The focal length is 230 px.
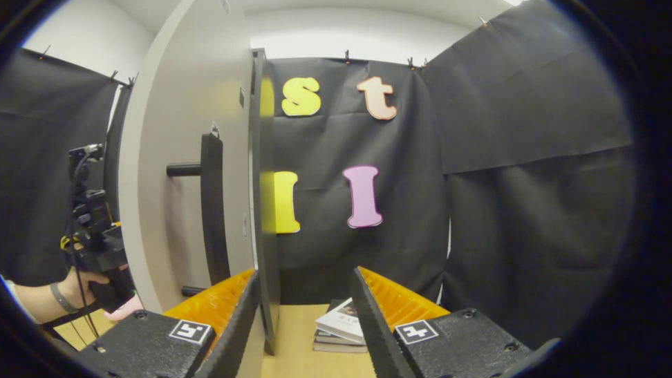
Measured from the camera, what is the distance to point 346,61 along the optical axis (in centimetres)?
95.8

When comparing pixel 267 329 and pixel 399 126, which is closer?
pixel 267 329

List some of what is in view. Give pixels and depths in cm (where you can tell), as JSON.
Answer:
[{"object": "books", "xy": [343, 327], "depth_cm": 47.9}, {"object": "door", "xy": [186, 155]}]

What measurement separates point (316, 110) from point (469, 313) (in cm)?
97.4

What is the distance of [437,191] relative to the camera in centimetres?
93.9

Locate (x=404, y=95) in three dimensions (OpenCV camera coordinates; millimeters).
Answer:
(346, -503, 950)

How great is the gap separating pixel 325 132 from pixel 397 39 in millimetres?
802

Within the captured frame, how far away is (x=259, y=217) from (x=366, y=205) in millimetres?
573

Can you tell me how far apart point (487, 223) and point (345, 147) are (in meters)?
0.704

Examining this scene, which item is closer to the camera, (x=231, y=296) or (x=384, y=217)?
(x=231, y=296)

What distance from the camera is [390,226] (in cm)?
92.2

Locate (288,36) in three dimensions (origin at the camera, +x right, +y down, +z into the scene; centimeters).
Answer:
(-22.4, -95.6, 93.4)

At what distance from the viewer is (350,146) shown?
3.032ft

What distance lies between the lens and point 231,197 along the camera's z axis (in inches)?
10.88

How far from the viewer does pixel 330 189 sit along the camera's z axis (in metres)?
0.903

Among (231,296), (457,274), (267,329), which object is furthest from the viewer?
(457,274)

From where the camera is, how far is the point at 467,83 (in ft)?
2.339

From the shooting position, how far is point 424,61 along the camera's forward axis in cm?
96.7
